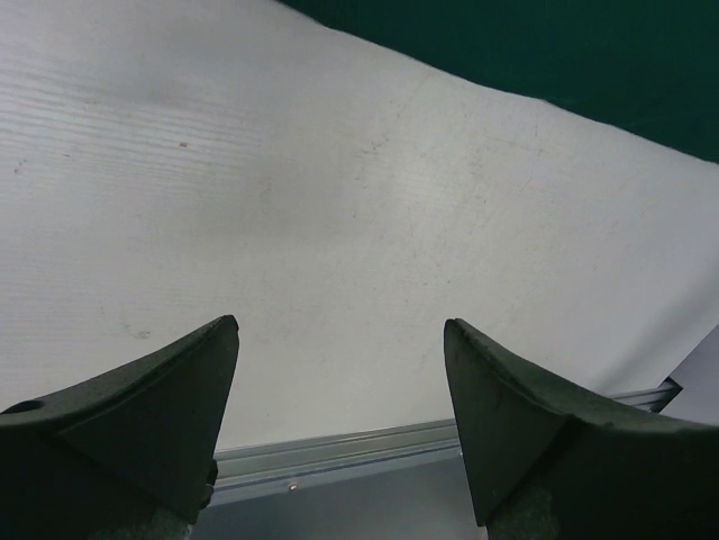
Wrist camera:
distance camera the spot at pixel (166, 34)
Report lengths in m. About 0.192 metres from the camera.
Depth reading at the spot at pixel (112, 388) (m)? 0.084 metres.
Compute the norm of the vector from the spot at pixel (454, 42) to the spot at pixel (112, 388). Report lengths in m. It comes to 0.226 metres.
Let me know the depth of the spot at pixel (646, 290). Report lengths in m. About 0.520 metres from the camera.
